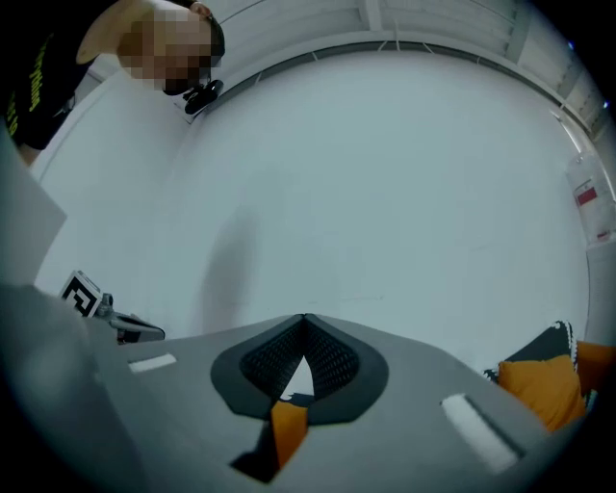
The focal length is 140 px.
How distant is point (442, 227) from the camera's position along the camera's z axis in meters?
0.313

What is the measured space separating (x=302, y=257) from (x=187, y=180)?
3.351 ft

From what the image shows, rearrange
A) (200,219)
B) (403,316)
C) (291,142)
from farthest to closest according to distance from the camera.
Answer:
1. (200,219)
2. (291,142)
3. (403,316)

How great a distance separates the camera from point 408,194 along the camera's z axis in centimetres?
36.0

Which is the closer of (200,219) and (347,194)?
(347,194)

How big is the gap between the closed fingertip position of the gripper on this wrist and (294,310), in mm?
325

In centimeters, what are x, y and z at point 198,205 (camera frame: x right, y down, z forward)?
(-58.9, -21.3, 66.0)

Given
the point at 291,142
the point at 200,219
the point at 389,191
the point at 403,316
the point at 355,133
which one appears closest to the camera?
the point at 403,316

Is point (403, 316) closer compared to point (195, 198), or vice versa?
point (403, 316)

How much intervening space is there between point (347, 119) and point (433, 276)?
0.642 meters

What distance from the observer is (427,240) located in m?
0.322

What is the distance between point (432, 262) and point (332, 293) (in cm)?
27.8

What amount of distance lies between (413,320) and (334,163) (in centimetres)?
52.4

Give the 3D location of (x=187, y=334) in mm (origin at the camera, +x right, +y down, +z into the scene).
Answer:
(-596, 441, 524)

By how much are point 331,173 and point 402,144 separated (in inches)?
10.89

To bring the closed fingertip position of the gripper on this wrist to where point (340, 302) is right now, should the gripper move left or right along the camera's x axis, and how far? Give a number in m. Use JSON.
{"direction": "right", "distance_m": 0.091}

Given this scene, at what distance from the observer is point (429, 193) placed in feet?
1.112

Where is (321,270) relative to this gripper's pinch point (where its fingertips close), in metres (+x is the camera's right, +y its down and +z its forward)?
(0.044, 0.016, 0.292)

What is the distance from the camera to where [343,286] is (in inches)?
14.63

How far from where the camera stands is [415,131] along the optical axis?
15.03 inches

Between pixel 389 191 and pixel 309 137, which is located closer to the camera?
pixel 389 191

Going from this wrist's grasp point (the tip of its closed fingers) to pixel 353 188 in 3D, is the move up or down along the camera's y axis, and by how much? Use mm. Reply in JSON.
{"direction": "up", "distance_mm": 227}

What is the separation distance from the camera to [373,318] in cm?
32.9

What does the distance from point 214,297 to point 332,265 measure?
1.581ft

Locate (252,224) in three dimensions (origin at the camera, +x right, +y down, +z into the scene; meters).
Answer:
(-0.203, -0.074, 0.508)

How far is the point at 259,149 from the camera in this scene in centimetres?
59.3

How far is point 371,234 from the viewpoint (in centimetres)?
37.6
